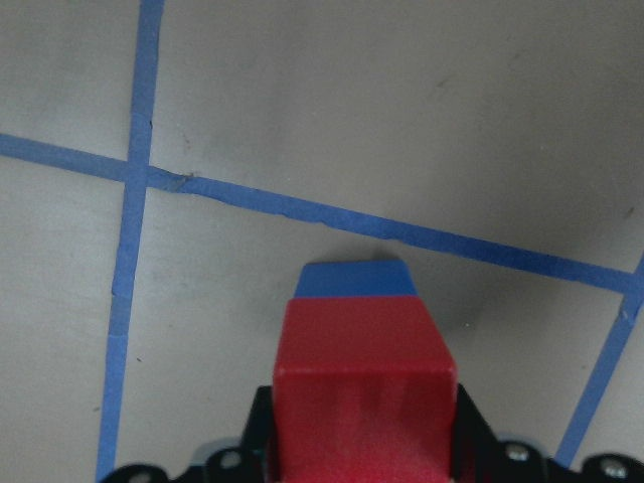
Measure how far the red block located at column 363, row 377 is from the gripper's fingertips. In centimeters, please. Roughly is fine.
4 cm
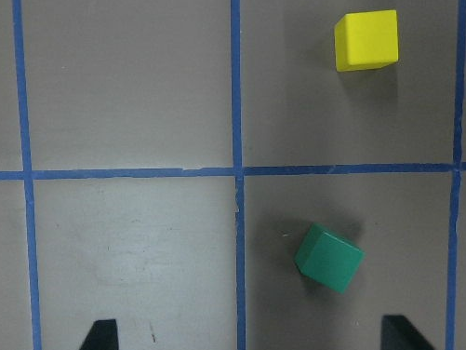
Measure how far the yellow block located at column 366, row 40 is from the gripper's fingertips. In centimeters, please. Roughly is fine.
34 cm
